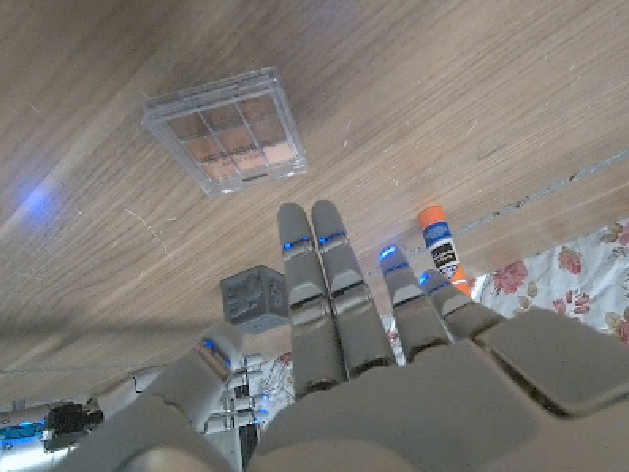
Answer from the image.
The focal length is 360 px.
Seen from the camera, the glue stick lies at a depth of 35 centimeters.
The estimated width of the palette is 7 centimeters.
